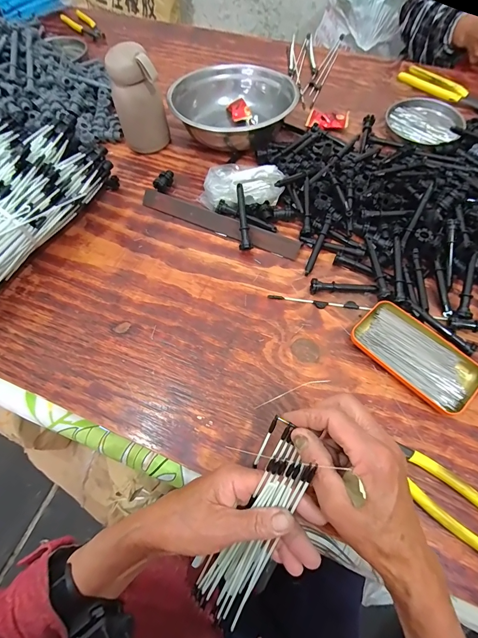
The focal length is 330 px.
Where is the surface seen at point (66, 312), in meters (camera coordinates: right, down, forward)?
(-0.241, -0.009, 0.462)

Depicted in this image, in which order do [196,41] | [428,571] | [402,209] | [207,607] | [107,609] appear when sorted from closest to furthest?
[428,571] → [107,609] → [207,607] → [402,209] → [196,41]

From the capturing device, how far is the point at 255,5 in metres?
1.539

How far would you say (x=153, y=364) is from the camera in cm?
41.8

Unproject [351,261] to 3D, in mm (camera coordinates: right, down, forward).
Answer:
(159, -81, 472)

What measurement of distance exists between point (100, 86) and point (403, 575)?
0.892 metres

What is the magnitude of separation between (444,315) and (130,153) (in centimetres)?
59.7

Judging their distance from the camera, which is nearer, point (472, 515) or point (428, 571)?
point (428, 571)

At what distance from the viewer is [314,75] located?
73.8 centimetres

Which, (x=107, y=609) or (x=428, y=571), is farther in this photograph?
(x=107, y=609)

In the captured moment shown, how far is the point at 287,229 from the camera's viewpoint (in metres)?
0.518

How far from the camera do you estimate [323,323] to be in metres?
0.437

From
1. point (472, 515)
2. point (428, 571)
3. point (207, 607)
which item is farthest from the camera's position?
point (207, 607)

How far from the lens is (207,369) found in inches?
16.23

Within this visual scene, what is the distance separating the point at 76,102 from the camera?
0.658m

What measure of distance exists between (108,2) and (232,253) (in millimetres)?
1972

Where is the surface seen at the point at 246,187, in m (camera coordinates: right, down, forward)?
(0.011, -0.207, 0.521)

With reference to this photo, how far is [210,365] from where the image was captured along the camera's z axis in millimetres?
414

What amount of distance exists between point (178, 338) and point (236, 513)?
8.88 inches

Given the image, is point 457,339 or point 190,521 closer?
point 190,521

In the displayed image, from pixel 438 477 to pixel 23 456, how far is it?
4.023 ft

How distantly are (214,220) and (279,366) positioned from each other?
257mm

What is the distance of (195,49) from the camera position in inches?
32.81
